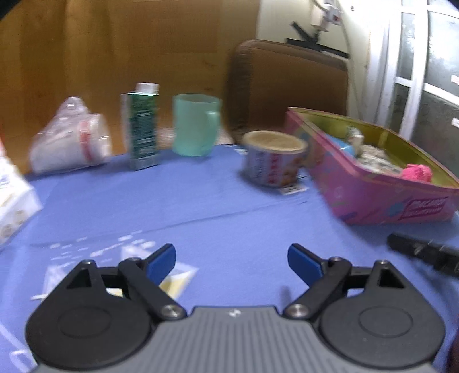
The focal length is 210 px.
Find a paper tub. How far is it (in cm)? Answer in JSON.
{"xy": [272, 158], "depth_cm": 26.3}
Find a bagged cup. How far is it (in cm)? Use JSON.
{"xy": [68, 137], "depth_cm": 26.7}
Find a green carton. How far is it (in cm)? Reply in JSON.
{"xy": [142, 126], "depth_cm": 28.7}
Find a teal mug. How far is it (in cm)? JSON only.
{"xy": [195, 124], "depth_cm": 33.2}
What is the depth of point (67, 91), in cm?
29.7
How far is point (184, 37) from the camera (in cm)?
33.4
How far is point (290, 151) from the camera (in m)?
0.258
